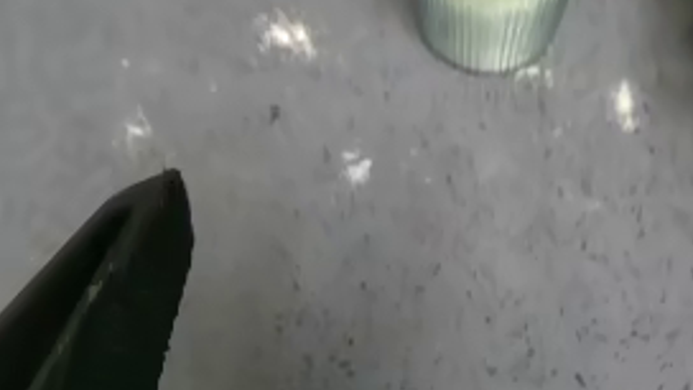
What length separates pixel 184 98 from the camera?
0.42 meters

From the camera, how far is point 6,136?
418 millimetres

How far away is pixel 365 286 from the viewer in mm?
367

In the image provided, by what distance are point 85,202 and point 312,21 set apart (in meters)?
0.14

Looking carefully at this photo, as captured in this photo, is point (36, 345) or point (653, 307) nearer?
point (36, 345)

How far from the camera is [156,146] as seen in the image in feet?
1.33

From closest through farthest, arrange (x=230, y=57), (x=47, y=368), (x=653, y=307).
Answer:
(x=47, y=368) < (x=653, y=307) < (x=230, y=57)

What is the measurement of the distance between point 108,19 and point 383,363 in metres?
0.23

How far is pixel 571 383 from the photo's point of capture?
339 millimetres

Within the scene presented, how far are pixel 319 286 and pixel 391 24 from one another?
0.14 m

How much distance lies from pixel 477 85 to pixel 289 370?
0.541 feet

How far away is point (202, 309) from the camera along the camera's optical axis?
1.214 feet

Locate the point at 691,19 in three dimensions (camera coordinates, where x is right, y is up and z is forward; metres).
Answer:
(0.175, 0.089, 0.407)

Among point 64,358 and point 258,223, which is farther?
point 258,223

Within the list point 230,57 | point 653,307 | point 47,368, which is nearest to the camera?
point 47,368

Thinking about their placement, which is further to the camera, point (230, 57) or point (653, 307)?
point (230, 57)

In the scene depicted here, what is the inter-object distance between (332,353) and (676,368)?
0.15 m

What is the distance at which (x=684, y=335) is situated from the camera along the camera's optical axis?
34.2 centimetres

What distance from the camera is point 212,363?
0.36 metres

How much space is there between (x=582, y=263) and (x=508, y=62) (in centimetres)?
10.3

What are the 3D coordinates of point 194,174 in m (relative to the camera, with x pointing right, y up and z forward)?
(-0.071, 0.009, 0.399)

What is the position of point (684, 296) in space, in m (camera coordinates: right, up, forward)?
(0.149, -0.045, 0.349)

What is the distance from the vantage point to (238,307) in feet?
1.21
